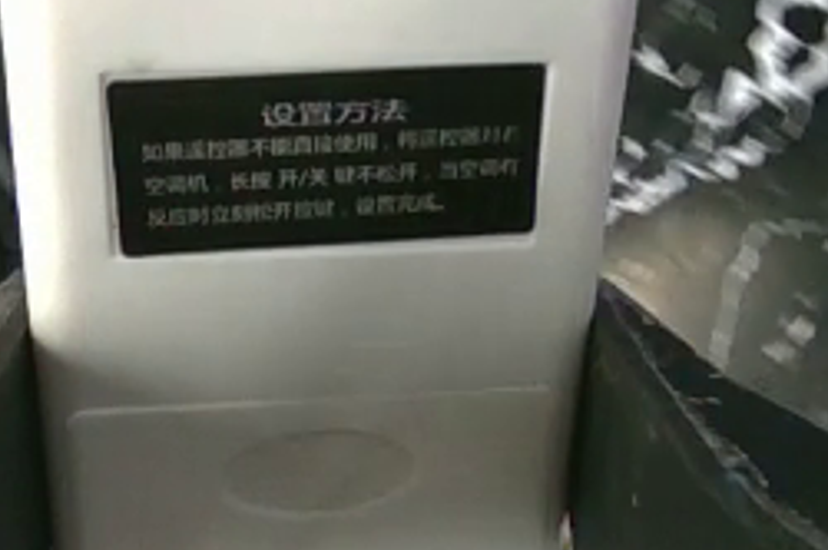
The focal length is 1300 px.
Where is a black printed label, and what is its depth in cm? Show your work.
Position in the image: (349, 157)
Opposite edges: (113, 169), (536, 153)
Span in the image = sqrt((536 - 113)^2 + (169 - 153)^2) = 423 px
Actual span ≈ 3.6 cm
Depth = focal length * actual span / span in the image = 1300 * 3.6 / 423 = 11.1 cm
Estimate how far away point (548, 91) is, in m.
0.108
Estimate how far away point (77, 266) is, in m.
0.113
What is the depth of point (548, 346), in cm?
12.0
